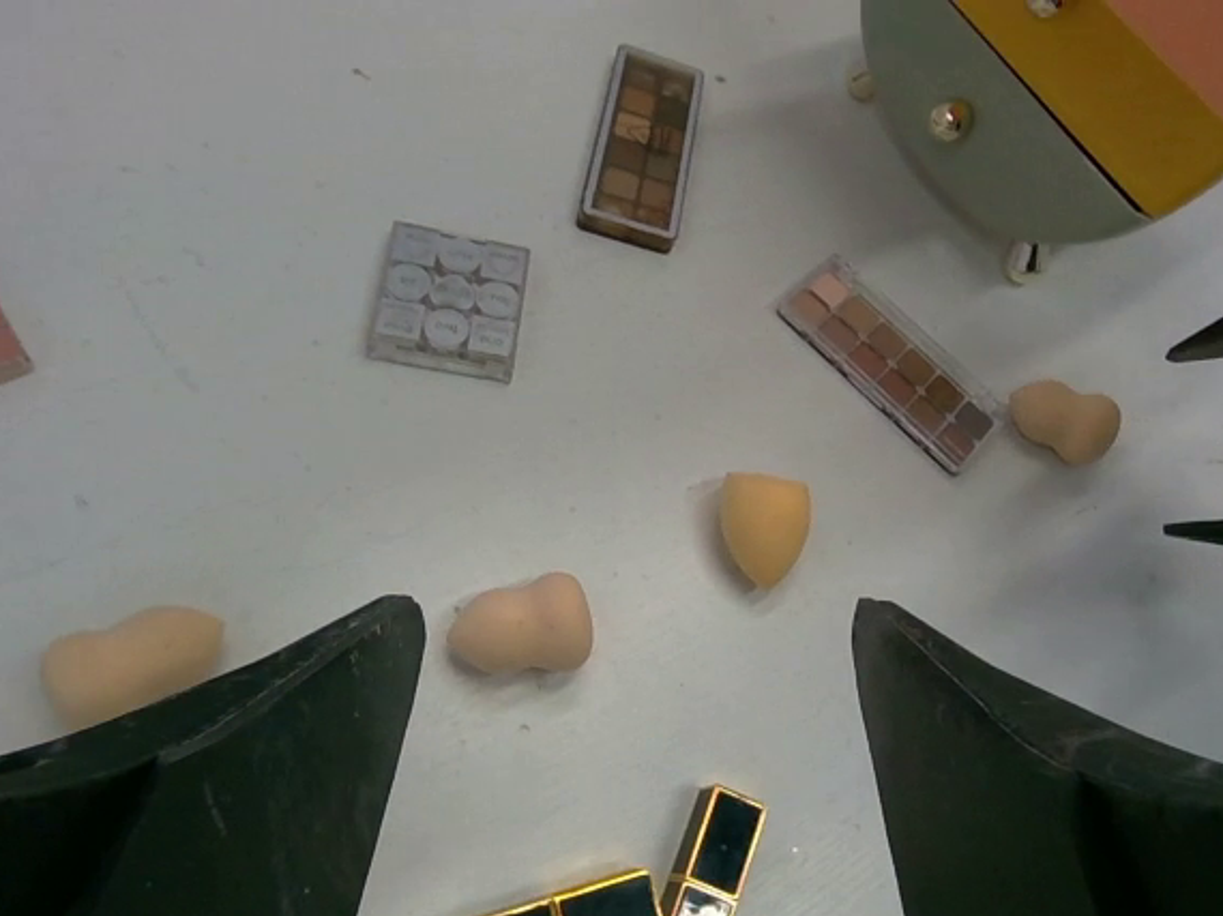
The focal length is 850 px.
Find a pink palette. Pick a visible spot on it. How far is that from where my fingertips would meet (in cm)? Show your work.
Where the fingertips would meet: at (633, 618), depth ≈ 14.9 cm
Pink palette: at (889, 363), depth ≈ 45.0 cm
Ahead = object depth − fingertip depth = 45.0 − 14.9 = 30.1 cm
Right of the fingertips ≈ 12.6 cm
Down from the fingertips ≈ -10.2 cm
Distance = √(ahead² + right² + down²) = √(30.1² + 12.6² + (-10.2)²) = 34.2 cm
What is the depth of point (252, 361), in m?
0.362
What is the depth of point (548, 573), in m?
0.362
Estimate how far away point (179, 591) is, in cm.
32.1
